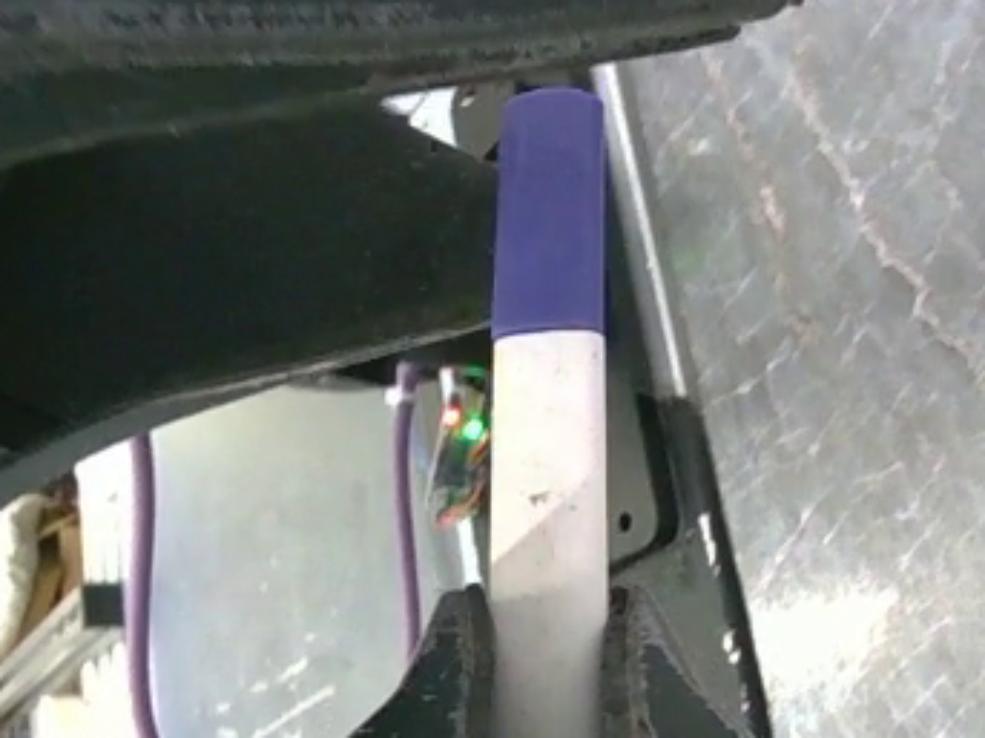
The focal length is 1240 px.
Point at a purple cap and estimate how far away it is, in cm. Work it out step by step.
Location: (547, 236)
Opposite edges: (498, 213), (604, 213)
Span in the image = 604 - 498 = 106 px
True span ≈ 1.3 cm
Distance from the camera = focal length · true span / span in the image = 1240 · 1.3 / 106 = 15.2 cm
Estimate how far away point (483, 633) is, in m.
0.125
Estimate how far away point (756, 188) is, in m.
0.354
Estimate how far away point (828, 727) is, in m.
0.324
